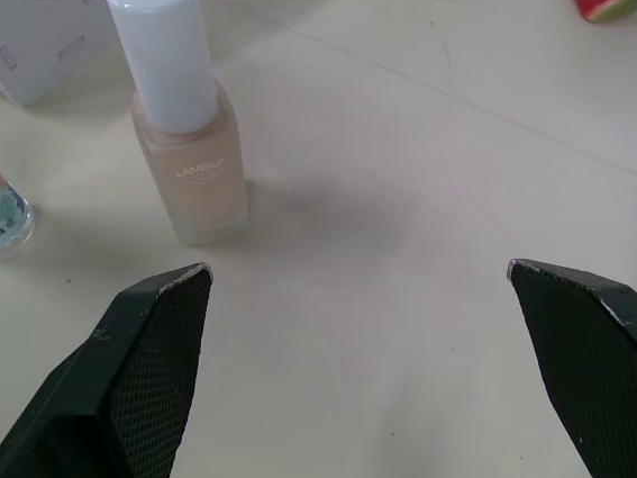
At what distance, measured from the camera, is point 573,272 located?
0.273 feet

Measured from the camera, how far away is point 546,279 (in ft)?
0.282

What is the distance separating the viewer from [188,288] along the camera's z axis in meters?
0.086

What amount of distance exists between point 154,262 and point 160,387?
12.8cm

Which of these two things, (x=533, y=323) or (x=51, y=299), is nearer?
(x=533, y=323)

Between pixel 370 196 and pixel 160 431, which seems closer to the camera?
pixel 160 431

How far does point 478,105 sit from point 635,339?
0.217 metres

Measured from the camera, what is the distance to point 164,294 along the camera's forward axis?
0.074m

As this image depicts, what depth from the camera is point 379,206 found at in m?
0.211

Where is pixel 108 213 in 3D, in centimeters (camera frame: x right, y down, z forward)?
(-9.5, -1.2, 19.9)

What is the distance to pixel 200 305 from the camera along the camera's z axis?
9.3cm

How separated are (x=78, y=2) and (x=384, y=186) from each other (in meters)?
0.186

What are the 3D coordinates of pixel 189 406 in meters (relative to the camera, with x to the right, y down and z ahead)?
(-0.024, 0.032, 0.083)

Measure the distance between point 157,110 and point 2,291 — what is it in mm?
105

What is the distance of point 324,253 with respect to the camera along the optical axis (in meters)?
0.197

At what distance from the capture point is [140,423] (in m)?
0.064

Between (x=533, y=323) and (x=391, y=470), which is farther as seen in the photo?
(x=391, y=470)

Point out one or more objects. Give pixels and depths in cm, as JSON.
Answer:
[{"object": "beige bottle", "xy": [185, 138], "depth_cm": 15.1}]
